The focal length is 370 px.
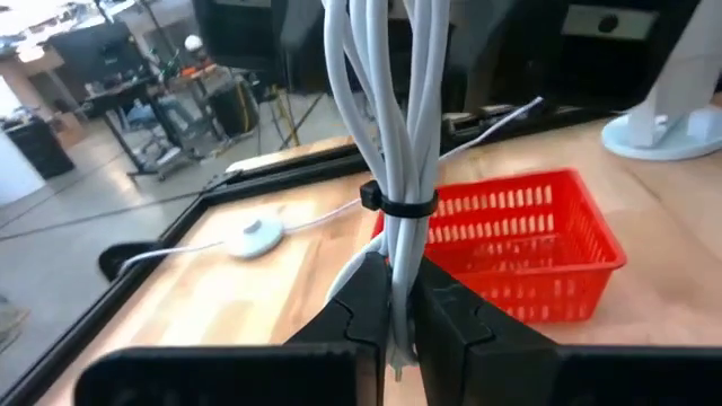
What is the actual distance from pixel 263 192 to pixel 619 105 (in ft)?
2.28

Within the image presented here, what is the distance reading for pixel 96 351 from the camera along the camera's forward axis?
18.10 inches

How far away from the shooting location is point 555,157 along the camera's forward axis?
560 millimetres

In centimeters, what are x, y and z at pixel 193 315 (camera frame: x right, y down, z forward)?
(-22.5, 14.4, 47.8)

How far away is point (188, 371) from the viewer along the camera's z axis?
0.04 m

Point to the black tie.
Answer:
(397, 205)

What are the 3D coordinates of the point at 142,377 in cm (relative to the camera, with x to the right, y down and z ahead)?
(-2.1, 1.7, 3.5)

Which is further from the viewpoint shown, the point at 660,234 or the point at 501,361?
the point at 660,234

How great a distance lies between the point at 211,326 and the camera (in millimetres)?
445

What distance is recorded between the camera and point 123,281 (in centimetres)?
56.1

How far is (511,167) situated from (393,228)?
52.3 cm

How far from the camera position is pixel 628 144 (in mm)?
501

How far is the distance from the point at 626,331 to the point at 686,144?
0.31m

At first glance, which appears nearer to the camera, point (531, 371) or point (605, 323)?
point (531, 371)

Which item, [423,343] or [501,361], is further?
[423,343]

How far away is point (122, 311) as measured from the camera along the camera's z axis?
53.0cm

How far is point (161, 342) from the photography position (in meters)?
0.44

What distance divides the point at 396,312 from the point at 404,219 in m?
0.02
